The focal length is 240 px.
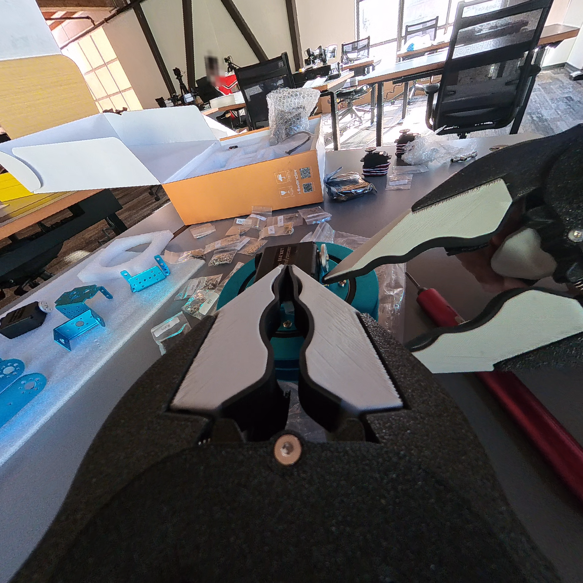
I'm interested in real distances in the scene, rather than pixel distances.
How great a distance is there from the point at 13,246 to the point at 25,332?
87.1cm

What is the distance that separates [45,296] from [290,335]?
0.47 metres

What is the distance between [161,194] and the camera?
3.41 metres

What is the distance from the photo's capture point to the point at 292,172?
1.340 feet

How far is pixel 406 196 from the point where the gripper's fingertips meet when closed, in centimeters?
34.1

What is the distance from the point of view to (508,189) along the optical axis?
116mm

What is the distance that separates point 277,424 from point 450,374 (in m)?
0.14

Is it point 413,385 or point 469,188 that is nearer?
point 413,385

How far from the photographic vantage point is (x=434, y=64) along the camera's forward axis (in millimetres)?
1700

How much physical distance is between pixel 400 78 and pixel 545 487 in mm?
2472

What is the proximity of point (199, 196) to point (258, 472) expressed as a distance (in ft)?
1.60

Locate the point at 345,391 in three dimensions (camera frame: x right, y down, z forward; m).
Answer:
(0.015, 0.028, 0.068)

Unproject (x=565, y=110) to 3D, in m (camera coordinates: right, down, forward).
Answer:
(2.873, -1.895, 2.568)

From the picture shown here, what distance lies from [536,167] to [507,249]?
0.141 feet

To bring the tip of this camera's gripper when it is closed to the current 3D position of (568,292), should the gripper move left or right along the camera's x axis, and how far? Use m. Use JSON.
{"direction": "right", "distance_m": 0.134}

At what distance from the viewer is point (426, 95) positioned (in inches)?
167.37

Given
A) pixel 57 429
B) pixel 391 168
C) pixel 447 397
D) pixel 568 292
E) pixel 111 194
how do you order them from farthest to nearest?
pixel 111 194 → pixel 391 168 → pixel 57 429 → pixel 568 292 → pixel 447 397

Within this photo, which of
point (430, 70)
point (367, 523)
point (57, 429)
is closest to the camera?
point (367, 523)

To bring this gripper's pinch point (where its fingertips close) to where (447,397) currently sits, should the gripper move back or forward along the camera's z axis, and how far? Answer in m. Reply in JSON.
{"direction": "back", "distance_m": 0.086}

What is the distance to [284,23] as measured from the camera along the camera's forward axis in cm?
494.1

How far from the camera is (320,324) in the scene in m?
0.09

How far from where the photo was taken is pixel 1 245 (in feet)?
2.85

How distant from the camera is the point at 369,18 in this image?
4.53 meters

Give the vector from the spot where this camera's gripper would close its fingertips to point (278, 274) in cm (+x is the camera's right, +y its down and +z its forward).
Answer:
(-0.6, 0.6, -3.1)

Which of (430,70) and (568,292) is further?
(430,70)

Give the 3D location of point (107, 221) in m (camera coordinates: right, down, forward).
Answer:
(-0.902, -0.343, 1.200)
